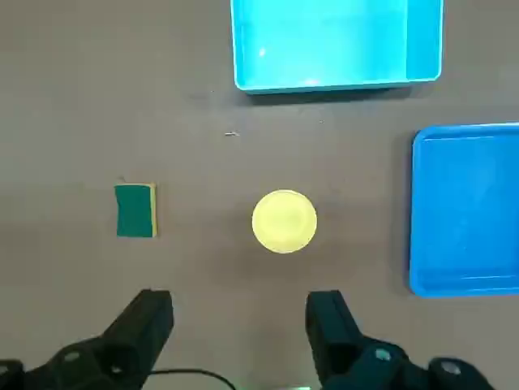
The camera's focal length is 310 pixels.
Prompt: With the gripper opened to 20 cm, will the bowl at (284, 222) fit between the fingers?
(a) Yes
(b) No
Response: (a) Yes

Prompt: Please give distance of the bowl at (284, 222) from the sponge at (135, 210).
(a) 29.3 cm
(b) 8.1 cm
(c) 15.4 cm
(d) 4.3 cm
Response: (a) 29.3 cm

Prompt: Give the depth of the sponge at (135, 210) relative to the camera.
(a) 134.5 cm
(b) 61.4 cm
Response: (b) 61.4 cm

